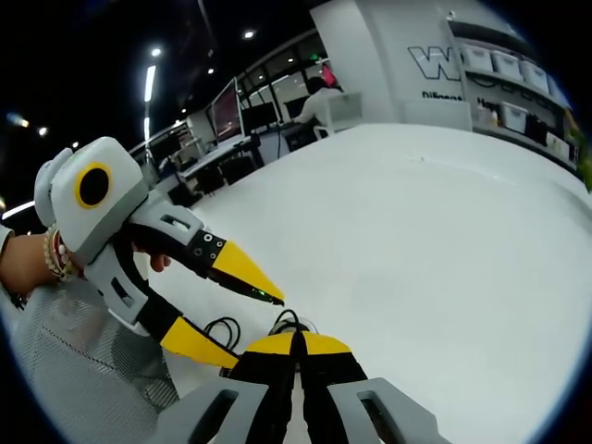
- camera to the spot at pixel (372, 229) distance pls
A. 0.135 m
B. 0.237 m
- B
- distance from the spot at pixel (372, 229) to the spot at pixel (407, 110)?
A. 0.531 m
B. 1.062 m
- B
- Of the spot at pixel (187, 379) and the spot at pixel (360, 185), which is a longer way from the camera?
A. the spot at pixel (187, 379)
B. the spot at pixel (360, 185)
- B
